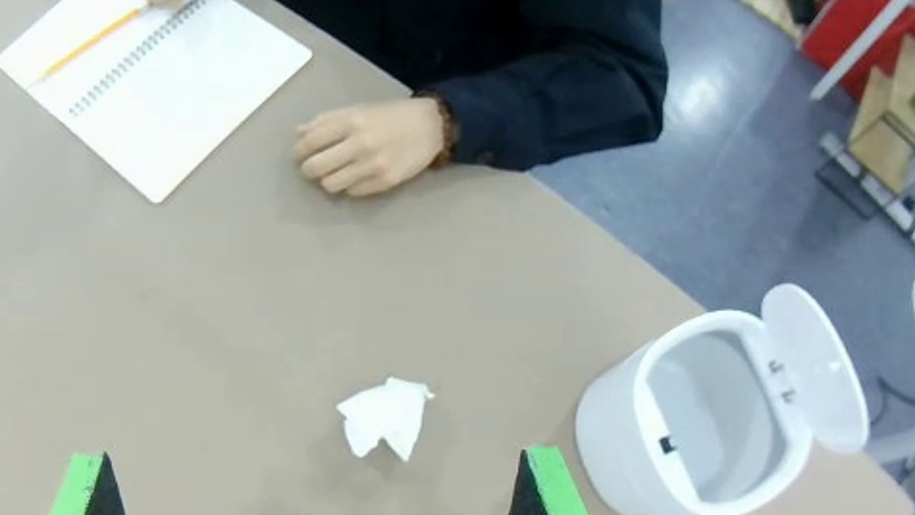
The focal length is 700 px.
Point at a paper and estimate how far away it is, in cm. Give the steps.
Location: (386, 417)
Endpoints: (337, 412), (423, 423)
Size in pixels = √((423 - 337)² + (423 - 412)²) = 87 px
True size ≈ 6.9 cm
Depth = focal length · true size / size in pixels = 700 · 6.9 / 87 = 55.5 cm
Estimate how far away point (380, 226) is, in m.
0.60
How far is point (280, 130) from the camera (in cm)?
62.6
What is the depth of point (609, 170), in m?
1.65
